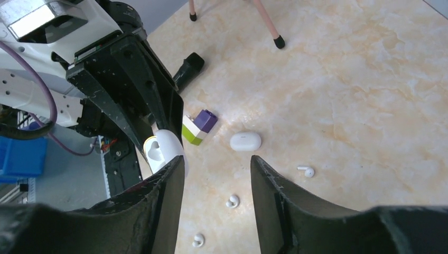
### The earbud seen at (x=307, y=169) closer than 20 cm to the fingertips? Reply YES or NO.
NO.

